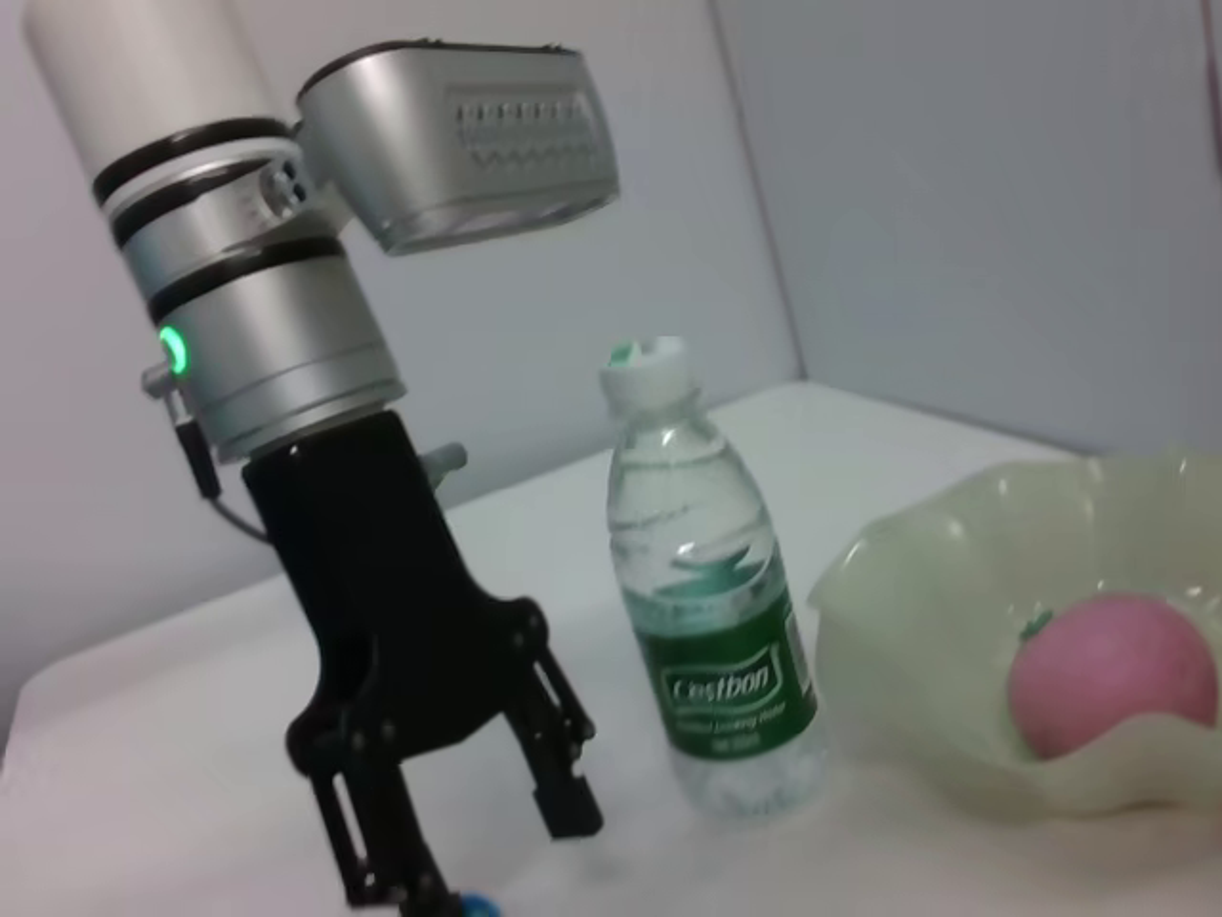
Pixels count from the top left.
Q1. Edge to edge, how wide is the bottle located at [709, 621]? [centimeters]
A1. 5.7 centimeters.

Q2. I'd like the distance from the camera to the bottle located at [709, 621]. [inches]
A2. 15.4 inches.

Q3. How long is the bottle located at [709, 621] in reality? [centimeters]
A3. 17.5 centimeters.

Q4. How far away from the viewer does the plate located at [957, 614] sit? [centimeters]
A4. 48.0 centimeters.

